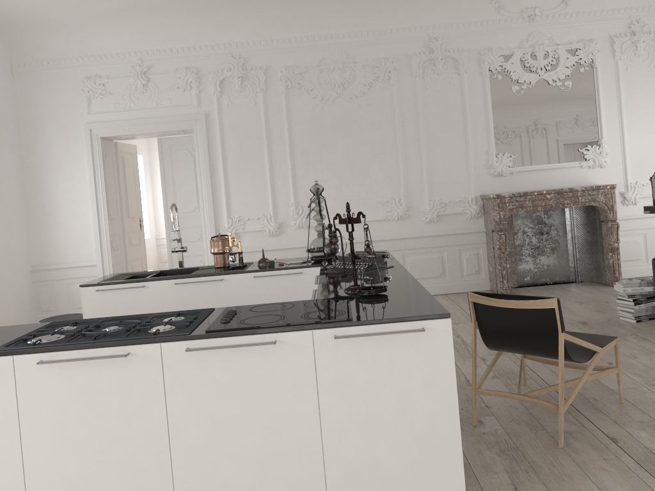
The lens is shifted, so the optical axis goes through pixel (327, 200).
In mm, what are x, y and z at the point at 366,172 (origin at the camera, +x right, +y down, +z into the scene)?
(508, -353, 7298)

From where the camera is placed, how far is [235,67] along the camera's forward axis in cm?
725

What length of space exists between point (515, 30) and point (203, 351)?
6.37 metres

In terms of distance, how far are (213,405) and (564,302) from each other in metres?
4.98

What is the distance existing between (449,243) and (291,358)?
17.1 feet

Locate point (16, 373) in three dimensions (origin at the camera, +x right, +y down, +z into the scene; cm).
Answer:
(-129, 72, 235)

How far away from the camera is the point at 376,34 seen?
23.8 ft

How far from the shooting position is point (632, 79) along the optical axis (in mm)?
7265

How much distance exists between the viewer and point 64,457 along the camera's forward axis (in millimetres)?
2353

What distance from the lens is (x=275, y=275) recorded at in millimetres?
4346

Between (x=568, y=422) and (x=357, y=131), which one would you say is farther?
(x=357, y=131)

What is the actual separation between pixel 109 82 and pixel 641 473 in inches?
272

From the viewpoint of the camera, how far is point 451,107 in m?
7.28

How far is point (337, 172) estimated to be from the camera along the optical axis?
24.0 feet

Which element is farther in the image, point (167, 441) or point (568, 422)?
point (568, 422)

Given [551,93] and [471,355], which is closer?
[471,355]

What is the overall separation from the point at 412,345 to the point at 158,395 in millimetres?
1077

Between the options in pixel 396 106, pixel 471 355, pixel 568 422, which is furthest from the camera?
pixel 396 106

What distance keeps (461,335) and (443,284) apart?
6.74 feet

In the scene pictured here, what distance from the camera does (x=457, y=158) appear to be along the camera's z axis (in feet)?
23.9

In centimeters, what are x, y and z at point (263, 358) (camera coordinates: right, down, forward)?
(-26, 66, 234)

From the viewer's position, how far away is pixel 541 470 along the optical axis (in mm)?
2739

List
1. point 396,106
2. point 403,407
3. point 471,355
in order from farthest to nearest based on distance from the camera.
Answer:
point 396,106 → point 471,355 → point 403,407
